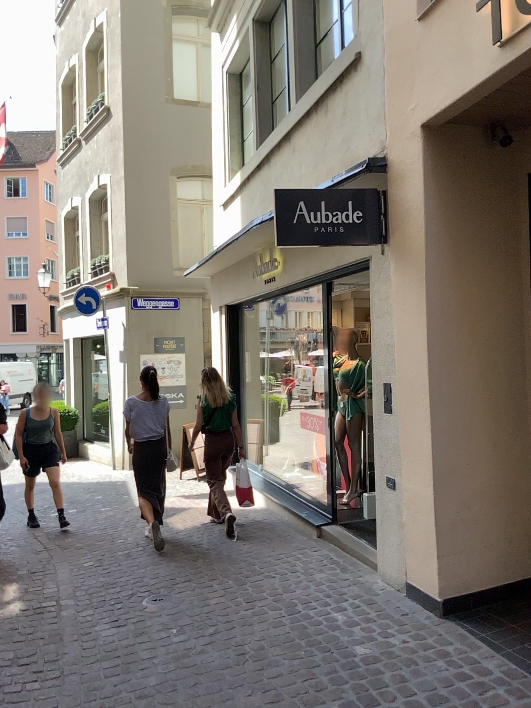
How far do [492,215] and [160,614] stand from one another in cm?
323

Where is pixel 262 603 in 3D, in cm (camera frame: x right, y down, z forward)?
(-2, 162, 379)

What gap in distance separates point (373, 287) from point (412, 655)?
7.15 ft

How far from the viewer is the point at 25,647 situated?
3.34 metres

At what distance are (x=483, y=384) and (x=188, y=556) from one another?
9.19 feet

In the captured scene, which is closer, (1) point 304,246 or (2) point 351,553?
(1) point 304,246

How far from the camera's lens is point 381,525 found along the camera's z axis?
159 inches

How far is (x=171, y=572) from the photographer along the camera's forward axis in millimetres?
4496

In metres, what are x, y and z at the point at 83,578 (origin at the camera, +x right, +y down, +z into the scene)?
(-1.39, 1.71, 4.45)

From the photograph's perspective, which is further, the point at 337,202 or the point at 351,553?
the point at 351,553

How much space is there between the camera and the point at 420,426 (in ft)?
12.0

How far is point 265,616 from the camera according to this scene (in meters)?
3.56

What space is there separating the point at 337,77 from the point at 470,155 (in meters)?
1.23

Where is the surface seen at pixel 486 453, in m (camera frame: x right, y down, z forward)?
(1.34, 0.62, 3.58)

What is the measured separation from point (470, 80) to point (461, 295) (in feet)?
3.92

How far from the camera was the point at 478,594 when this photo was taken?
356cm

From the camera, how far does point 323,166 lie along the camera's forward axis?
434 cm

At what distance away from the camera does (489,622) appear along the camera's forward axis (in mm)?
3244

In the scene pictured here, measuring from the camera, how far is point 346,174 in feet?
12.8

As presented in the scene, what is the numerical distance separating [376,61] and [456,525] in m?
3.08
